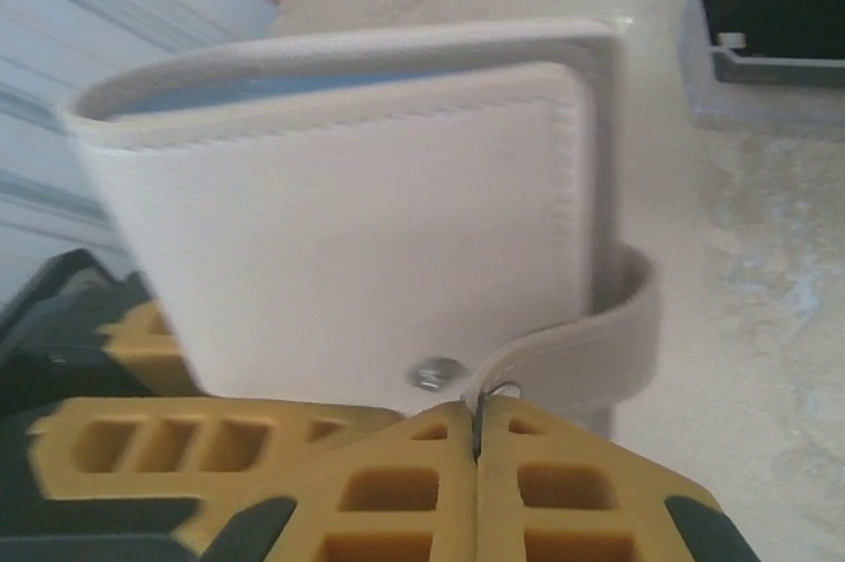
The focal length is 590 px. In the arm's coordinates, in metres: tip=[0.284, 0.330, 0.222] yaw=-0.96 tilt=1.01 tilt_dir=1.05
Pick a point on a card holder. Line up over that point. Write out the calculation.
Card holder: pixel (355, 212)
Where the gripper would land: (758, 453)
Gap right in the image: about 0.002 m
Gap up in the image: about 0.025 m
Image right, in the arm's axes = (cos(yaw), sin(yaw)) = (cos(-0.96), sin(-0.96)) = (0.574, -0.819)
Image up, in the arm's axes = (-sin(yaw), cos(yaw)) = (0.819, 0.574)
Move = gap right * image right + gap up * image up = 0.002 * (0.574, -0.819) + 0.025 * (0.819, 0.574) = (0.022, 0.013) m
Target = tip + move = (0.284, 0.330) + (0.022, 0.013) = (0.306, 0.343) m
Distance to move = sqrt(0.022^2 + 0.013^2) = 0.026 m
Lined up already (within 0.02 m)? 0.026 >= 0.02, so no
